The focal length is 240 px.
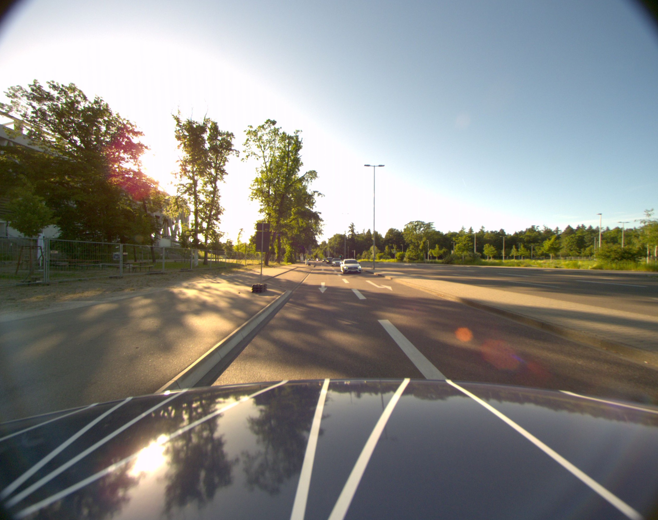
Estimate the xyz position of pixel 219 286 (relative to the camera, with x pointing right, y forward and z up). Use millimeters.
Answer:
(-5682, 12222, -1407)

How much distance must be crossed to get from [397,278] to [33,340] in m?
15.3

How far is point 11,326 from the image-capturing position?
5110 mm

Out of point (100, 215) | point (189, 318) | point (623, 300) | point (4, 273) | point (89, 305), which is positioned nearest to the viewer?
point (189, 318)

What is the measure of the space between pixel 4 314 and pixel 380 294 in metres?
11.3

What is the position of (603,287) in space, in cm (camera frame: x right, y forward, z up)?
(1277, 1106, -129)

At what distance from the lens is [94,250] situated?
2335cm

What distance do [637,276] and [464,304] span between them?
705 inches

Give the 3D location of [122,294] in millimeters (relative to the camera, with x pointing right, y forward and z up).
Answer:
(-8133, 9263, -1374)

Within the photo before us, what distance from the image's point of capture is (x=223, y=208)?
3192cm

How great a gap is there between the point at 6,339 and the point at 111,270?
63.6 ft

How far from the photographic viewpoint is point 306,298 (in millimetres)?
9992

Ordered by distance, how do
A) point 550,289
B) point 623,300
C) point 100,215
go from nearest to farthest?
point 623,300 → point 550,289 → point 100,215

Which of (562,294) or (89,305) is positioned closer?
(89,305)

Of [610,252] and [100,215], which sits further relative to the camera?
[100,215]

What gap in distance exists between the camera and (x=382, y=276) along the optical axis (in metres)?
18.3

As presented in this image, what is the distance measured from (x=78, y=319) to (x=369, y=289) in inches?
415

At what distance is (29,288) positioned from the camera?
9730mm

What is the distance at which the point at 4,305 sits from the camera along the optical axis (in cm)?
682

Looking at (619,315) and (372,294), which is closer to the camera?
(619,315)

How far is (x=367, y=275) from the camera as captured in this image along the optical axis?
816 inches

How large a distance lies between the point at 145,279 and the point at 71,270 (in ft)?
33.8

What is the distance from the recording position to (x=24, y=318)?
5.65 metres
